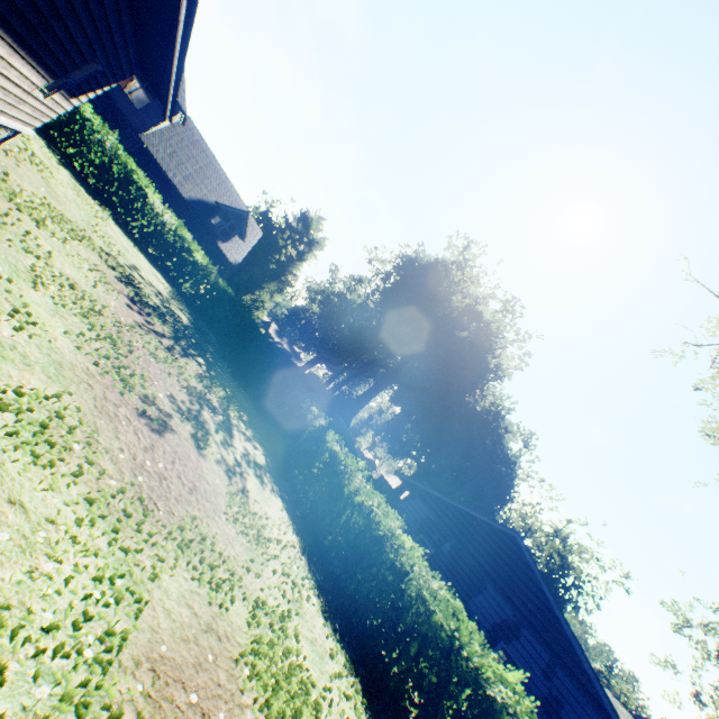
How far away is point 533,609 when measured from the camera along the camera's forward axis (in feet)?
43.7

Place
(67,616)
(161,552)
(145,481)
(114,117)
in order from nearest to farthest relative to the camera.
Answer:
(67,616) → (161,552) → (145,481) → (114,117)

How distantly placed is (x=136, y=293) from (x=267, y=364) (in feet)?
27.2

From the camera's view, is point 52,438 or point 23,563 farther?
point 52,438

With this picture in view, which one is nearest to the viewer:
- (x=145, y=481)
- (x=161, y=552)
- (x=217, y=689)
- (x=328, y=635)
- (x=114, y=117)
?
(x=217, y=689)

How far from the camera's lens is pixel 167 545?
4.71 m

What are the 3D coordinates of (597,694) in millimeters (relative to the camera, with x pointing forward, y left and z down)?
(11172, -7384, 10421)

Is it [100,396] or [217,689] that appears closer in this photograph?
[217,689]

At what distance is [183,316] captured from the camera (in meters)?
16.3

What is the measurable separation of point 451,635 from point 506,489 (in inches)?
1887

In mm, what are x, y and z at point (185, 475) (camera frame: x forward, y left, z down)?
(6383, 3082, 2064)

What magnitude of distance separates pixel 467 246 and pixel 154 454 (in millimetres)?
47108

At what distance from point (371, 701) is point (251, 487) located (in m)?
4.86

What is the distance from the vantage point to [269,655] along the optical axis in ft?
16.1

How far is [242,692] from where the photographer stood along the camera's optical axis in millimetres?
4008

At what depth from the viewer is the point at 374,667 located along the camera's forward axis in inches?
314

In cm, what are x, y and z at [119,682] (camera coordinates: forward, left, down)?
(295, 197, 265)

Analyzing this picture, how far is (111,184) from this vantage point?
17.6m

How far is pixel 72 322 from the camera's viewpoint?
261 inches

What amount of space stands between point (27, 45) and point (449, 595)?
14.4 meters

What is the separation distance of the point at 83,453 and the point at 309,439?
9486mm

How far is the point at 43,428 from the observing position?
4.28m

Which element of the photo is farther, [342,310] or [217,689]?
[342,310]
